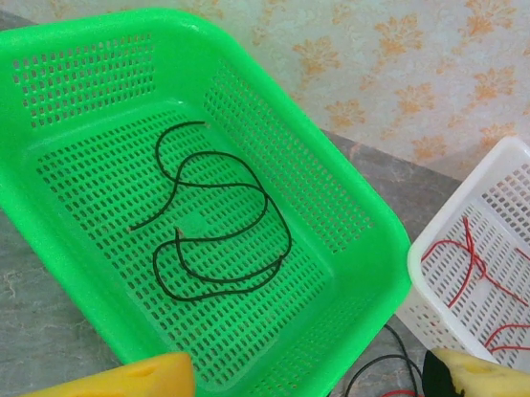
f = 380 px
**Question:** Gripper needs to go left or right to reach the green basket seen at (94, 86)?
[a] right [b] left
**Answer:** b

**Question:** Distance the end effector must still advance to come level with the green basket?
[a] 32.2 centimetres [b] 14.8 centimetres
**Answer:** a

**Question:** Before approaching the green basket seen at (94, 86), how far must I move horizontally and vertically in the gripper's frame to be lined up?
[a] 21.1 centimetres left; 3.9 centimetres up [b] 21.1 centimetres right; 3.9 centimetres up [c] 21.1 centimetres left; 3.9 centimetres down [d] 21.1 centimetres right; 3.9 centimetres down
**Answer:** a

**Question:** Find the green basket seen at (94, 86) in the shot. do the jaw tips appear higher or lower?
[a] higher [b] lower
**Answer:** b

